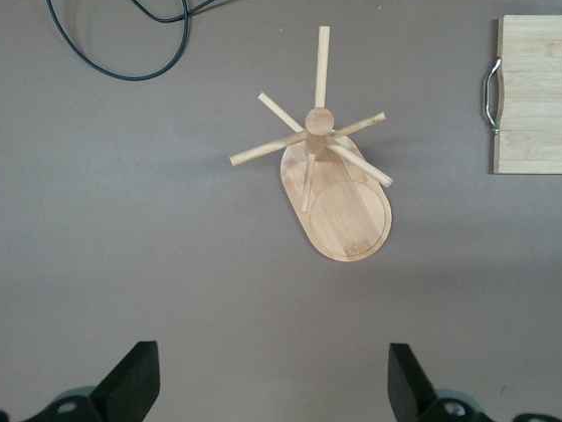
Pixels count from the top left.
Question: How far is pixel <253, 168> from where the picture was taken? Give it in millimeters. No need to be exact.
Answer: Along the camera's viewing axis, pixel <253, 168> is 626 millimeters out.

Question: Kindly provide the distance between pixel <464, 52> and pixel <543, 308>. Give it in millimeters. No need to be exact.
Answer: A straight line from pixel <464, 52> to pixel <543, 308> would be 433 millimeters long.

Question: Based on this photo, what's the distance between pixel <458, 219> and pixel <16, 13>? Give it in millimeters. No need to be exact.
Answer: Between pixel <458, 219> and pixel <16, 13>, the distance is 772 millimeters.

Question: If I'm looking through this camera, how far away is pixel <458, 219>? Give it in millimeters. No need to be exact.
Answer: The z-distance from the camera to pixel <458, 219> is 613 millimeters.

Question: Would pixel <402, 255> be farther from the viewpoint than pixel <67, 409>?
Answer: Yes

